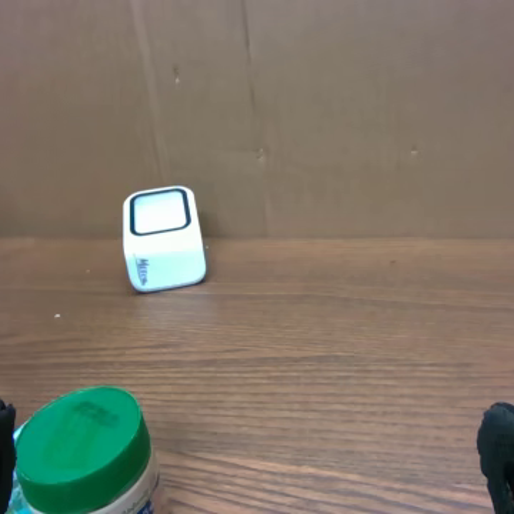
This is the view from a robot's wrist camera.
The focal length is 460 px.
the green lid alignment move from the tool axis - left: 9cm, down: 11cm
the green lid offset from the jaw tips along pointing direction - 10cm
